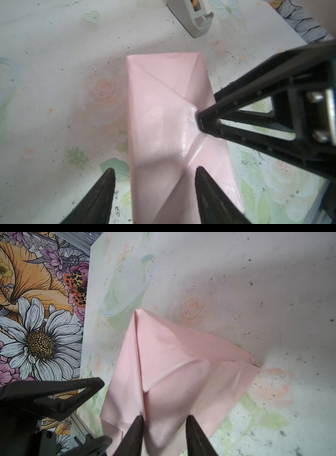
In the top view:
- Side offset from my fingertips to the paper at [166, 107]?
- Should be 10mm right.
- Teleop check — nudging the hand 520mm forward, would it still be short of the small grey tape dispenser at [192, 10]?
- no
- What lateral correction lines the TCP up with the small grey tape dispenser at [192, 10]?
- Best guess: 87mm right.
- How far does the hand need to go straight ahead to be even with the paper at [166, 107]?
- I'd say 39mm.
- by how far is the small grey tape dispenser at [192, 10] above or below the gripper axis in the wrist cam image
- 114mm up.
